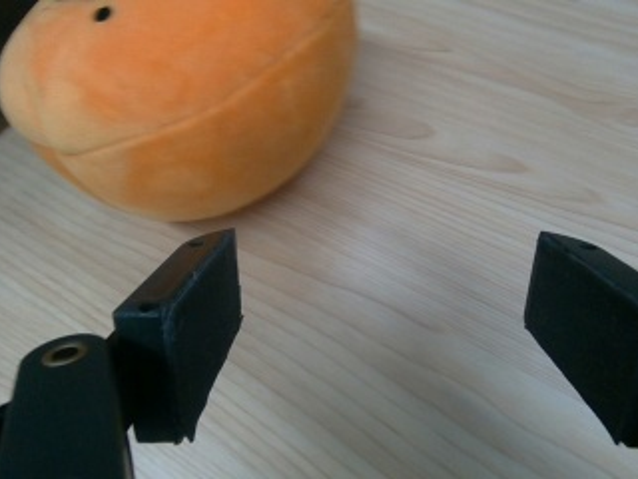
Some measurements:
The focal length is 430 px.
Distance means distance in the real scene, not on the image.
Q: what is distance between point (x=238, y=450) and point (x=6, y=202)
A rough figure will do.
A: 17 cm
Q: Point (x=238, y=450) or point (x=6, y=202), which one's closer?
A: point (x=238, y=450)
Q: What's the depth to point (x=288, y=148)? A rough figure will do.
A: 18 cm
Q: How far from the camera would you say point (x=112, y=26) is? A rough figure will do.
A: 15 cm
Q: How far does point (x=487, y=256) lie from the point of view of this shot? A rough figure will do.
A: 19 cm
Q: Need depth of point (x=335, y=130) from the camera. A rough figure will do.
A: 23 cm
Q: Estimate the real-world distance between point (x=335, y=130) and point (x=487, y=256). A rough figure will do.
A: 10 cm
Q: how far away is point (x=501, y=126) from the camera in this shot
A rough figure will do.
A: 22 cm
